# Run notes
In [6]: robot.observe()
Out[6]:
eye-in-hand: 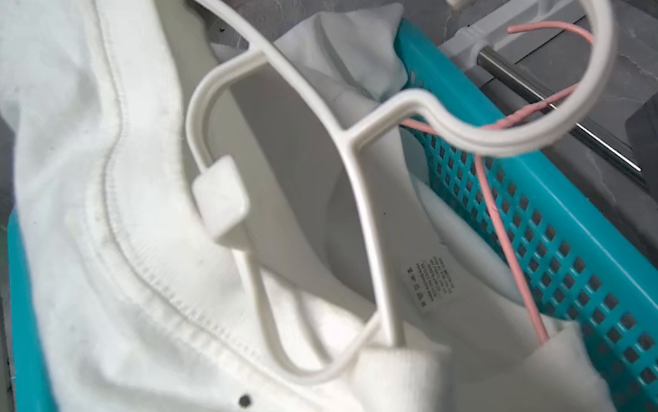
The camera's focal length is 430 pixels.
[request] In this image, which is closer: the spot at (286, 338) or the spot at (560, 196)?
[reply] the spot at (286, 338)
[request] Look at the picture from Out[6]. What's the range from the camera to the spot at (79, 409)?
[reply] approximately 13 cm
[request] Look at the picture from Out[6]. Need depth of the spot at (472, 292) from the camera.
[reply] approximately 22 cm
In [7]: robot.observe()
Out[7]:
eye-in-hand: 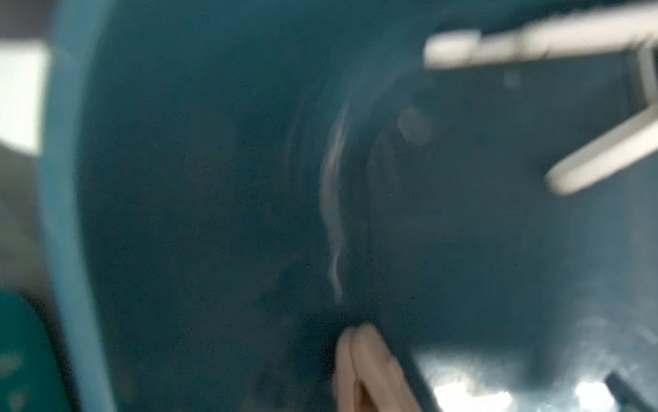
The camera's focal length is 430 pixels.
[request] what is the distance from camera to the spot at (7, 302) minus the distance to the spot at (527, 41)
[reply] approximately 7 cm
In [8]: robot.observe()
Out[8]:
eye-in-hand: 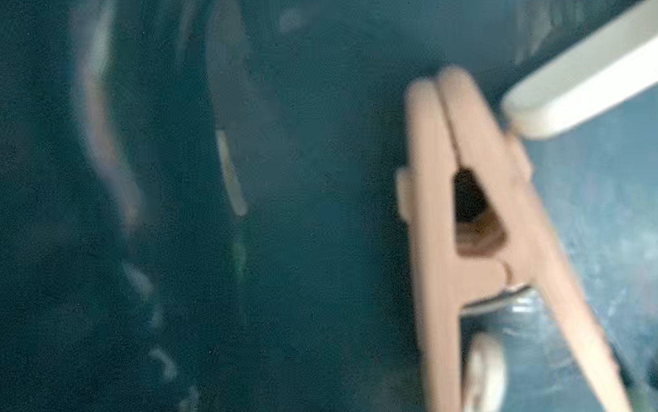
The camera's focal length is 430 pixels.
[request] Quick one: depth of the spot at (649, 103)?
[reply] approximately 6 cm
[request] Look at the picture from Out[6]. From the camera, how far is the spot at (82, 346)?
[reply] approximately 13 cm
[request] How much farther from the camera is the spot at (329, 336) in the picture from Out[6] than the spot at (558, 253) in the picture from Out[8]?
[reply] 6 cm
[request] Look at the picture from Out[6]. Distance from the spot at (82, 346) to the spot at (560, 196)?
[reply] approximately 20 cm
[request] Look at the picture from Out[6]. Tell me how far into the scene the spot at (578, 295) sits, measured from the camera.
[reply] approximately 20 cm
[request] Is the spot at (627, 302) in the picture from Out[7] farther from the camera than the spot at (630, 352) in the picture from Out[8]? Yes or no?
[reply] yes
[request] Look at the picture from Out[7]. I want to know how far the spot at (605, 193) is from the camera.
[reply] approximately 9 cm
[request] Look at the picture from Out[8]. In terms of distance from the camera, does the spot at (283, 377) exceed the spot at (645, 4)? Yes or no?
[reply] yes
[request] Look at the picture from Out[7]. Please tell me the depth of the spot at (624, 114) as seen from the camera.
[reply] approximately 9 cm
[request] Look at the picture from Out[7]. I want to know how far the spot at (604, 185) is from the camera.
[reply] approximately 9 cm
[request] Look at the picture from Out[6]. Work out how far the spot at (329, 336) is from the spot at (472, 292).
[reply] approximately 13 cm
